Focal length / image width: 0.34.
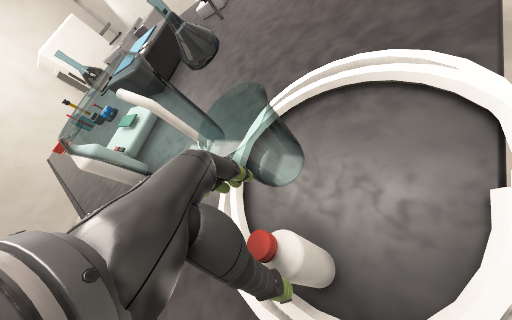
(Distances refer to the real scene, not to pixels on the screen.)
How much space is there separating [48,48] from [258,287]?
3609 millimetres

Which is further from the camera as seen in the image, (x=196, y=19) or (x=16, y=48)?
(x=16, y=48)

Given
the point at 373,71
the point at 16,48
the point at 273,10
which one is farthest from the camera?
the point at 16,48

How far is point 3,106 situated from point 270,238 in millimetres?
4713

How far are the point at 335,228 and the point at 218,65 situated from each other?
0.645 meters

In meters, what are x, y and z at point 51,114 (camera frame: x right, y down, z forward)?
(-3.462, -0.770, 3.199)

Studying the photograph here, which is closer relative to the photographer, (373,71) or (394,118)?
(394,118)

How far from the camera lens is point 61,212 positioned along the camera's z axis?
11.158 ft

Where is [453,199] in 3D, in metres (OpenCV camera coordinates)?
(0.203, 0.041, 0.194)

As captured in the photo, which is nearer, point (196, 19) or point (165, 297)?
point (165, 297)

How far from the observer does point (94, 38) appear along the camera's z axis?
101.93 inches

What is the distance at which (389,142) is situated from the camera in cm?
25.1

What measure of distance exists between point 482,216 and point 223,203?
1.043ft

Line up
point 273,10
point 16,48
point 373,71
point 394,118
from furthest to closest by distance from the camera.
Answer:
point 16,48 > point 273,10 > point 373,71 > point 394,118

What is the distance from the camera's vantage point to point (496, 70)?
0.220 m

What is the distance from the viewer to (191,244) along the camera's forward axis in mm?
90

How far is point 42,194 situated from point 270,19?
4617 millimetres

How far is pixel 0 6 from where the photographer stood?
8.938 ft

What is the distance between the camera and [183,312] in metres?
0.318

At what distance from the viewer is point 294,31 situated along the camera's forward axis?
0.490 m

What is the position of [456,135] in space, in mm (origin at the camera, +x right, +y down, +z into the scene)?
(228, -28, 215)

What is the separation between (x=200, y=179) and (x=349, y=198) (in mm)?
212

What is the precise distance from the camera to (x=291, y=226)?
27.7 cm
